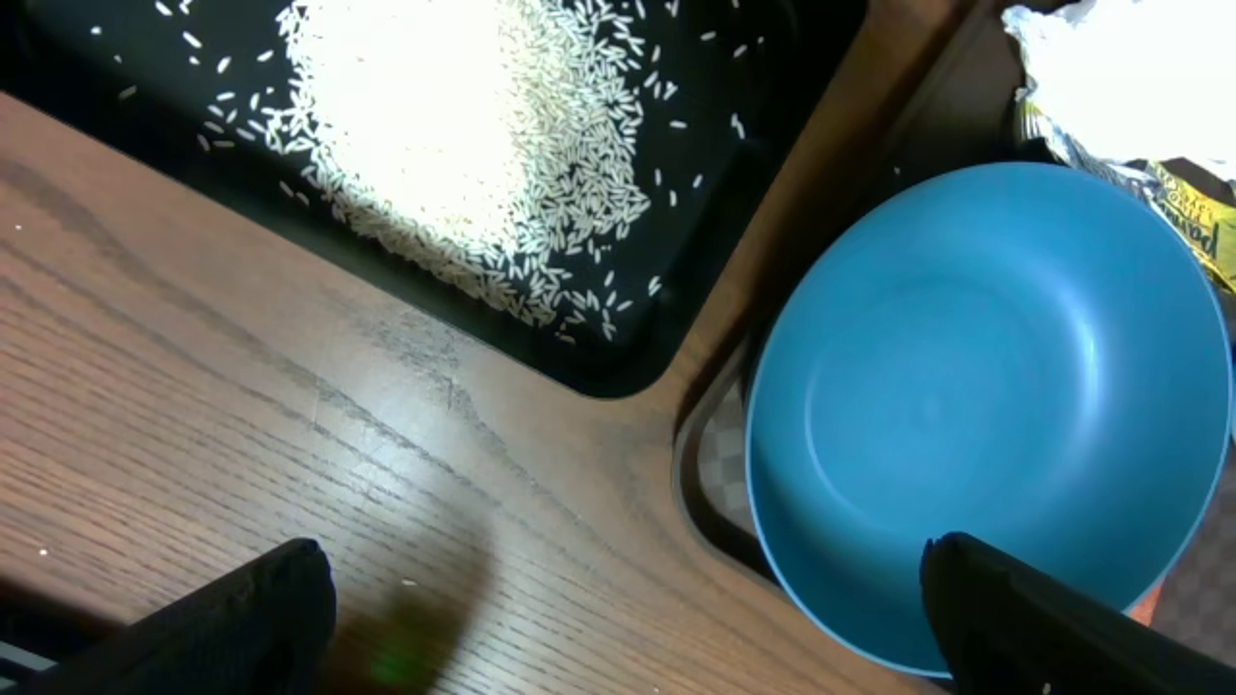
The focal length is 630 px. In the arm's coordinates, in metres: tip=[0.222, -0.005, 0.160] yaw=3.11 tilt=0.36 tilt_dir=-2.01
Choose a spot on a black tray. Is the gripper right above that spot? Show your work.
Black tray: at (62, 74)
Where the gripper would land: (561, 387)
Error right in the image ≈ -0.177 m
Error up in the image ≈ 0.113 m
Image right, in the arm's axes = (cos(yaw), sin(yaw)) = (cos(3.11), sin(3.11)) = (-1.000, 0.032)
Image up, in the arm's axes = (-sin(yaw), cos(yaw)) = (-0.032, -1.000)
Move = error right * image right + error up * image up = -0.177 * (-1.000, 0.032) + 0.113 * (-0.032, -1.000) = (0.173, -0.119) m
Target = tip + move = (0.222, -0.005) + (0.173, -0.119) = (0.395, -0.124) m
Distance to move = sqrt(0.173^2 + (-0.119)^2) = 0.210 m
Lined up (within 0.02 m)? 0.210 >= 0.02, so no
